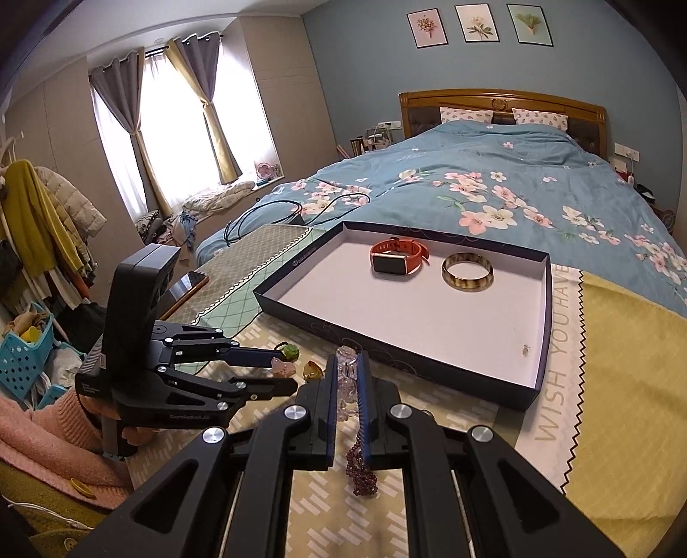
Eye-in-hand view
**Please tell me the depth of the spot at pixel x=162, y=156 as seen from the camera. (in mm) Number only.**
1690

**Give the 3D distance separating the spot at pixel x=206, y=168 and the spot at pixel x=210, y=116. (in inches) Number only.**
21

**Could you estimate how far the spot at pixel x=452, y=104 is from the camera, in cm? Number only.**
158

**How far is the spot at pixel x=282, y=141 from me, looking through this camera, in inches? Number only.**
86

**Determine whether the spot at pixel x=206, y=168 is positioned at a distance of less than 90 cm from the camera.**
no

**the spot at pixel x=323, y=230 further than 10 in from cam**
yes

